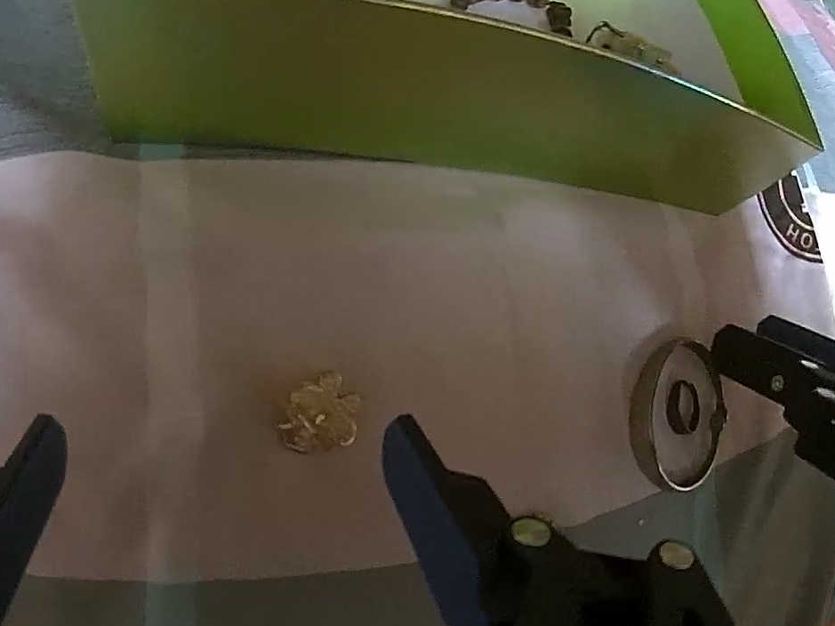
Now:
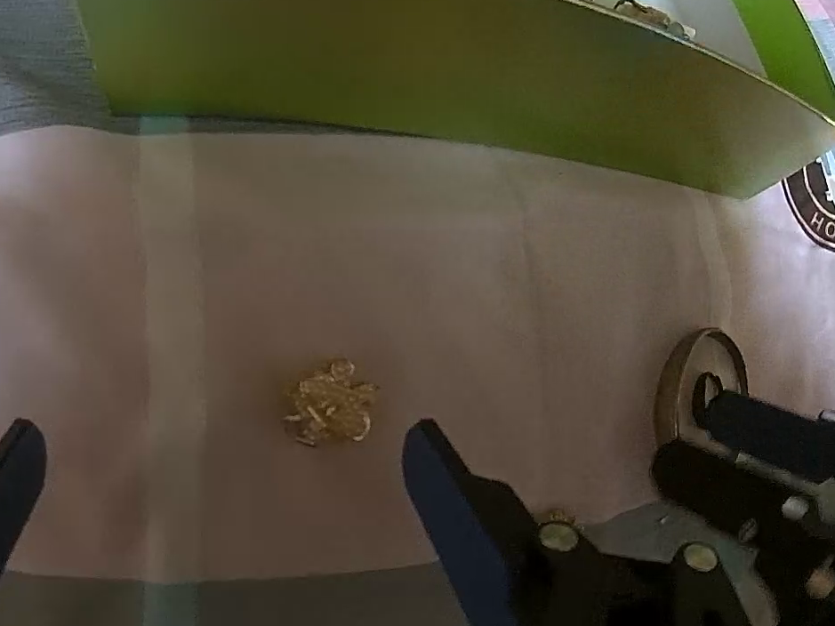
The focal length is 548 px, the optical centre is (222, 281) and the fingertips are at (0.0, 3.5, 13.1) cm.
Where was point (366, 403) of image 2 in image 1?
[353, 412]
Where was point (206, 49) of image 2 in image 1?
[203, 82]
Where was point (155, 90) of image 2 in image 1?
[154, 118]
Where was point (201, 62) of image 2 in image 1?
[198, 96]
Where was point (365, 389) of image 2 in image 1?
[351, 399]
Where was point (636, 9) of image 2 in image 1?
[613, 35]
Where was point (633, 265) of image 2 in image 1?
[607, 280]
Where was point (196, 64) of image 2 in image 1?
[194, 97]
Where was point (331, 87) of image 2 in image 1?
[320, 118]
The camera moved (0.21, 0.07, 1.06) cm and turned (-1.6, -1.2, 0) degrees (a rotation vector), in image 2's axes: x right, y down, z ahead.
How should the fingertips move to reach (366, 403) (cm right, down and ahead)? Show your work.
In image 1: (353, 412)
Lens distortion: small
With the camera's turn undone = (353, 412) rotated by (1.6, 1.2, 0) degrees = (364, 397)
Disparity in y = 397 - 403 = -6 px, too small to triangulate
Depth by eye ≈ 13.1 cm
Right of the camera ≈ 3.6 cm
Down from the camera ≈ 3.1 cm
From the fingertips = (right, down, depth) - fingertips = (3.6, 3.1, 13.1) - (0.0, 3.5, 13.1) = (3.6, -0.4, 0.0) cm
Is that point where the fingertips would close? maybe
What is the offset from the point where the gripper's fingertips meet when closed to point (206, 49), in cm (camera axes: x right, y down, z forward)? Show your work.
In image 1: (203, 82)
Lens distortion: too large to triangulate
Depth by eye ≈ 12.7 cm
Right of the camera ≈ -0.4 cm
Down from the camera ≈ -5.7 cm
From the fingertips = (right, down, depth) - fingertips = (-0.4, -5.7, 12.7) - (0.0, 3.5, 13.1) = (-0.4, -9.2, -0.4) cm
Is that point where the fingertips would close? no
